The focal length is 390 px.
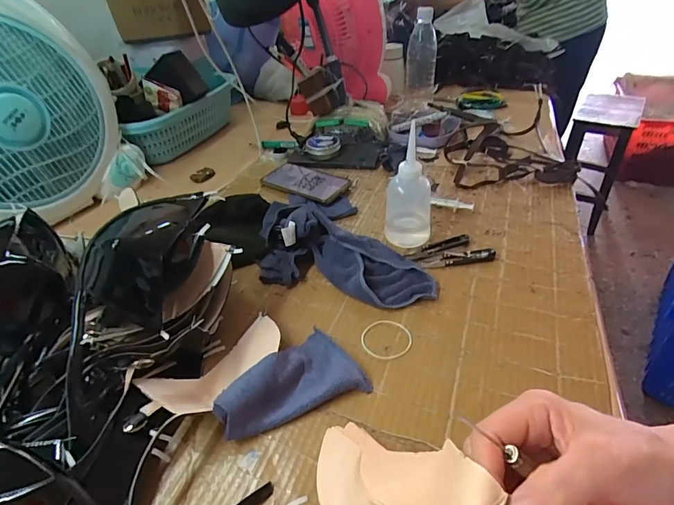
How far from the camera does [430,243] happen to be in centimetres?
56.3

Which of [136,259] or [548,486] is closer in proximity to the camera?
[548,486]

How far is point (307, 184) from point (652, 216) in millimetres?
1899

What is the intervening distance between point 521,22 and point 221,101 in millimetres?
1122

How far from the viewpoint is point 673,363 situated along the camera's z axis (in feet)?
3.394

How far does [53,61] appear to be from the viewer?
0.619 meters

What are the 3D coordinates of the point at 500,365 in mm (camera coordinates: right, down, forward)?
(169, 116, 403)

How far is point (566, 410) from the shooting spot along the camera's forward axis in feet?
0.728

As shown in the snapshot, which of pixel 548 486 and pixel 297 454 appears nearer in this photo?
pixel 548 486

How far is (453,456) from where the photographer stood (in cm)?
28.5

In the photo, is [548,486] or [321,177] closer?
[548,486]

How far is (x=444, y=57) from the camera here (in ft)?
3.559

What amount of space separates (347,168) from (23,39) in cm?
54.4

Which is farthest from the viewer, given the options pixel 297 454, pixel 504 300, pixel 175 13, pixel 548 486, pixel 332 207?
pixel 175 13

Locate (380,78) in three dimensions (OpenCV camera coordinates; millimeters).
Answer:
(113, -456, 1021)

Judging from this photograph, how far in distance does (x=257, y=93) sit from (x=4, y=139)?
27.73 inches

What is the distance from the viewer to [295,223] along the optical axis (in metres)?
0.539

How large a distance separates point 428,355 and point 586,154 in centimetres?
247.4

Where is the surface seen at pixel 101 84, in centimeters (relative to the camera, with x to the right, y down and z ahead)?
(-42.3, -30.1, 70.2)

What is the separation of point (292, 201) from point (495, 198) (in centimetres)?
34.0

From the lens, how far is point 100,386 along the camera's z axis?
0.384 meters

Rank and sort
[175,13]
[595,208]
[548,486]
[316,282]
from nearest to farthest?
[548,486] < [316,282] < [175,13] < [595,208]

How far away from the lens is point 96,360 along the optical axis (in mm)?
367
